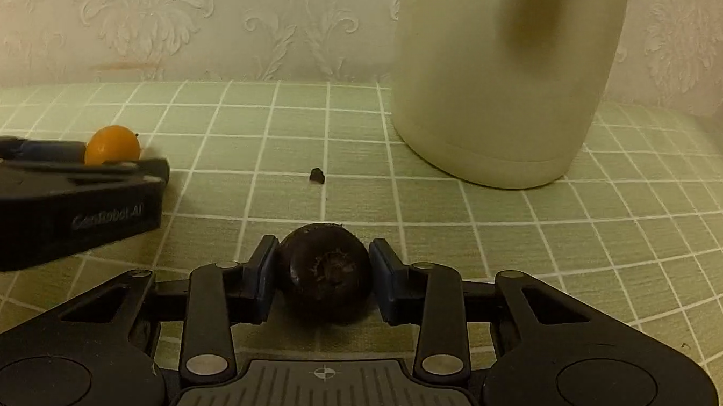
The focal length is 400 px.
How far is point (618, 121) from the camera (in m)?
0.287
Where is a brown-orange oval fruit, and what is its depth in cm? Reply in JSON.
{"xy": [114, 143], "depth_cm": 20.0}
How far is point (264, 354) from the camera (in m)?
0.139
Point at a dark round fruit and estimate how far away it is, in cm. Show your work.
Position in the image: (323, 265)
Edge pixels: (324, 223), (324, 320)
Apparent size = 320 - 223 = 97 px
Actual size ~ 3.2 cm
Depth = focal length * actual size / apparent size = 400 * 3.2 / 97 = 13.2 cm
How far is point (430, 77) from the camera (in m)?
0.205
